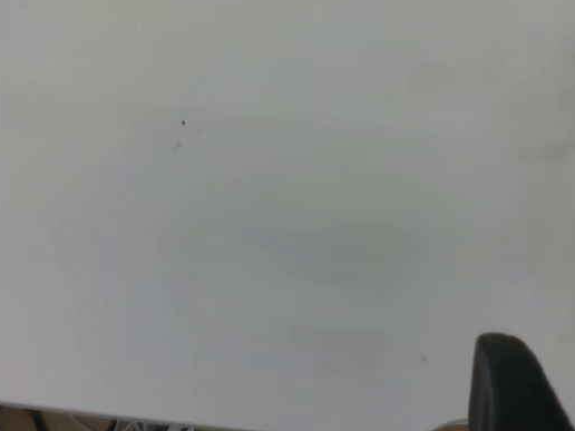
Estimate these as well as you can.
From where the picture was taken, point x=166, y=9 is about sixty-two centimetres away.
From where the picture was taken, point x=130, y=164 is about fifty-five centimetres away.
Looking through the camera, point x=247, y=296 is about fifty centimetres away.
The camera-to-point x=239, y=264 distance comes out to fifty-one centimetres.
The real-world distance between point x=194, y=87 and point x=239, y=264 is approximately seventeen centimetres.
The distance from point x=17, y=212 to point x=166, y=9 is twenty-two centimetres.
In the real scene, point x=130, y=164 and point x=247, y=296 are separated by fifteen centimetres, point to point.
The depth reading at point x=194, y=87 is fifty-eight centimetres.
